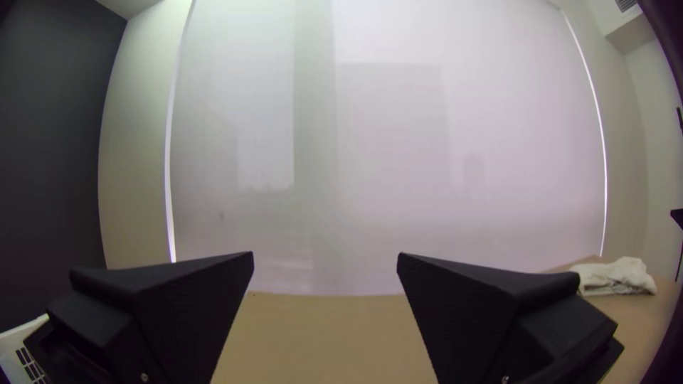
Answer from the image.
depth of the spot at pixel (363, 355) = 330 millimeters
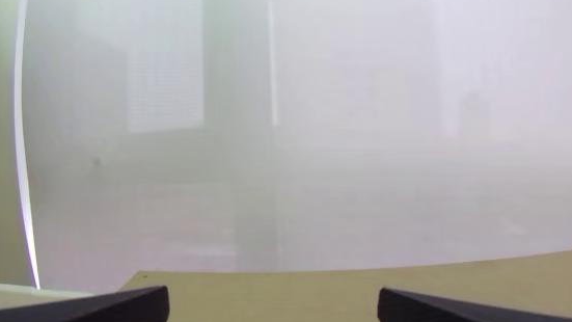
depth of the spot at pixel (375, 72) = 643 millimeters
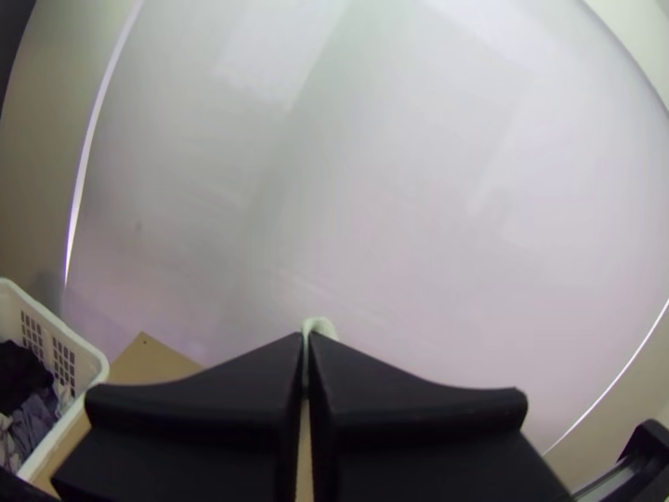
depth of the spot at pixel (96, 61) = 544 millimeters
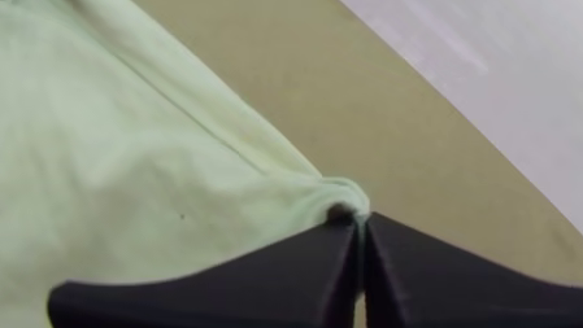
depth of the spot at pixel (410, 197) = 288 millimeters
